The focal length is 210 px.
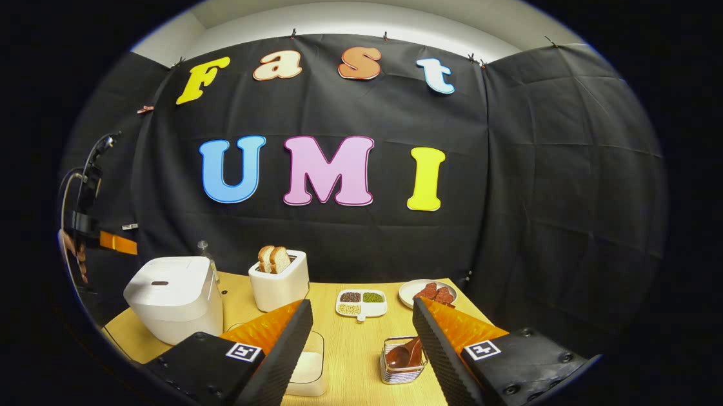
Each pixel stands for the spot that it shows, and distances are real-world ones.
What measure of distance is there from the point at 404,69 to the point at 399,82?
0.124 metres

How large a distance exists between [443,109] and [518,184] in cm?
53.7

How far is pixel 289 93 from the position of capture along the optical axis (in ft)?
2.378

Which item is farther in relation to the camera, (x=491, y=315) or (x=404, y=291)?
(x=491, y=315)

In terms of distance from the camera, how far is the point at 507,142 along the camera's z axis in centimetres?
80.6

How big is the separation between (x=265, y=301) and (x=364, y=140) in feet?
2.411

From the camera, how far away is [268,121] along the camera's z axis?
0.723 metres

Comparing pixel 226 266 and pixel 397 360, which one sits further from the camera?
pixel 226 266

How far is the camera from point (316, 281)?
0.811 metres

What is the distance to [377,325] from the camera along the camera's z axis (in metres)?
0.464

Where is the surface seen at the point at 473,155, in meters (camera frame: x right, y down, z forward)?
(0.543, -0.267, 0.883)

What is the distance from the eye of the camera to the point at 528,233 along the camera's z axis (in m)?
0.678

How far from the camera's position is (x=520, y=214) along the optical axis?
72.9cm

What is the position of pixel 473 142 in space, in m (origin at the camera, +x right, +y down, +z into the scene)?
(0.558, -0.350, 0.885)

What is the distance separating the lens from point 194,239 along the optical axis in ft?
2.260

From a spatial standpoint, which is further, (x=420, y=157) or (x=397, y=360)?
(x=420, y=157)

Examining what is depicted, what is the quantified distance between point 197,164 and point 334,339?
90.2cm

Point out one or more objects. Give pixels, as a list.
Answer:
- rice container (307,367)
